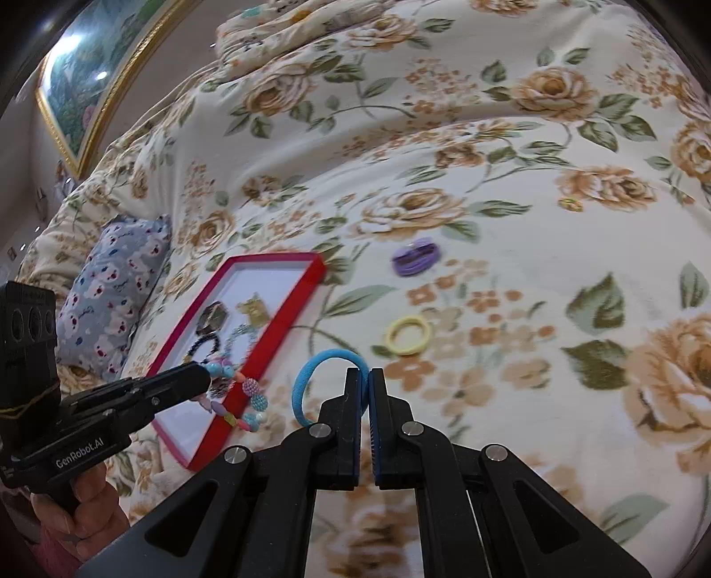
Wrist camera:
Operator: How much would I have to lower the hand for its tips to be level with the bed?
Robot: 7.2 centimeters
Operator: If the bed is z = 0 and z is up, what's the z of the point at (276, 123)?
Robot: 16.6 centimeters
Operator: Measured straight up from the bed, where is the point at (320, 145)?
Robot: 7.4 centimeters
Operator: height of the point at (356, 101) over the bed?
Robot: 12.9 centimeters
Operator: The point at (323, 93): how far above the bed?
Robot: 17.6 centimeters
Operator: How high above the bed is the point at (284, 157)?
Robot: 8.8 centimeters
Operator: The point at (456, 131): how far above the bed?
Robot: 1.8 centimeters
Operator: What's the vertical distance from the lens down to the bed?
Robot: 18.2 centimeters
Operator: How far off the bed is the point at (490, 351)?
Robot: 0.0 centimeters
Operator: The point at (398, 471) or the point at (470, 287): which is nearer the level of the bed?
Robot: the point at (470, 287)
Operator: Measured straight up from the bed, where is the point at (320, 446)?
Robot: 11.3 centimeters
